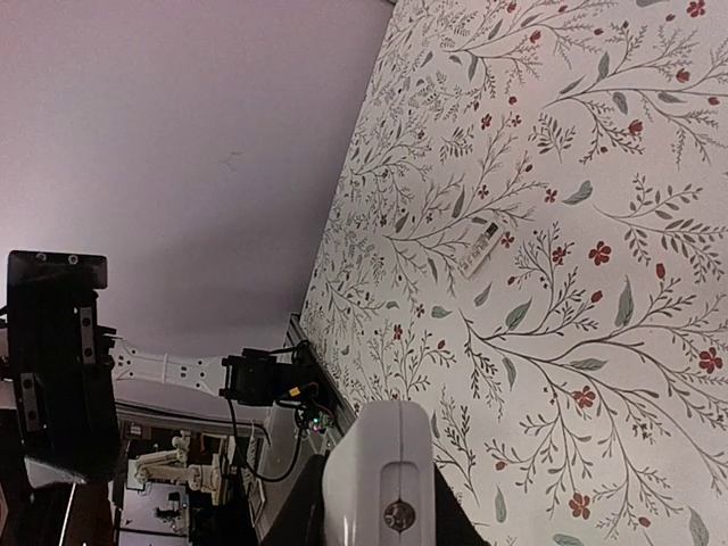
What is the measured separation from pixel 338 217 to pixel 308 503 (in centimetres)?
63.2

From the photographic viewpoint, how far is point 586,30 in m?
0.252

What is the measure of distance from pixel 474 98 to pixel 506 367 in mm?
285

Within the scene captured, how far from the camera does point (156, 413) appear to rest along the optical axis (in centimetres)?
73.9

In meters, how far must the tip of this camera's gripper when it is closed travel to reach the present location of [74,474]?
0.155

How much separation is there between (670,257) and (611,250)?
4.4cm

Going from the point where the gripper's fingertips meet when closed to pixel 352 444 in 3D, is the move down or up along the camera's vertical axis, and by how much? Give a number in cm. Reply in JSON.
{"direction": "up", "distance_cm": 2.2}

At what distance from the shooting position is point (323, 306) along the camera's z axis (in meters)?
0.662

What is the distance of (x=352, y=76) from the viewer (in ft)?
2.399

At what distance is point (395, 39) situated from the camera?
62.5 cm

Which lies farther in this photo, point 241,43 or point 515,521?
point 241,43

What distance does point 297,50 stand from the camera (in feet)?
2.220

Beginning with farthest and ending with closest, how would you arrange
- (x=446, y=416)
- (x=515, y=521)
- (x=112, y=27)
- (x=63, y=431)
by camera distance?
(x=112, y=27) → (x=446, y=416) → (x=515, y=521) → (x=63, y=431)

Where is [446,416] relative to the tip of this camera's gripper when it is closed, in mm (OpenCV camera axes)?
(73, 81, 242)

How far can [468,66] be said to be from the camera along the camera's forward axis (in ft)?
1.331

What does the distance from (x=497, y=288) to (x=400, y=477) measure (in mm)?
275

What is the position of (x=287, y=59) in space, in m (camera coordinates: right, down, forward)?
(-0.154, -0.416, 0.675)

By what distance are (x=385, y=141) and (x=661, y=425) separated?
517 mm

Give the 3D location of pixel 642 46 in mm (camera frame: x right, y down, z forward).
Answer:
(205, -167, 203)

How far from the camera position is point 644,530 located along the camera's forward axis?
0.149m

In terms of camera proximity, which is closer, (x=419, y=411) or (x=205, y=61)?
(x=419, y=411)

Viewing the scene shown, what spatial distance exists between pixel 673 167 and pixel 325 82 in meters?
0.676

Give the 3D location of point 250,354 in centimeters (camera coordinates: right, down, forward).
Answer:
(-17.5, 12.5, 56.4)

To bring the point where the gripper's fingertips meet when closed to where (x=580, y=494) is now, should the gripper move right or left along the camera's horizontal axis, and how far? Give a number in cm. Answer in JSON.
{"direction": "right", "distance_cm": 13.8}

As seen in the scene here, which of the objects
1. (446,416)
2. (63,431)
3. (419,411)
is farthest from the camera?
(446,416)

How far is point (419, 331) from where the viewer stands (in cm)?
40.3

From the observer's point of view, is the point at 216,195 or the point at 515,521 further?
the point at 216,195
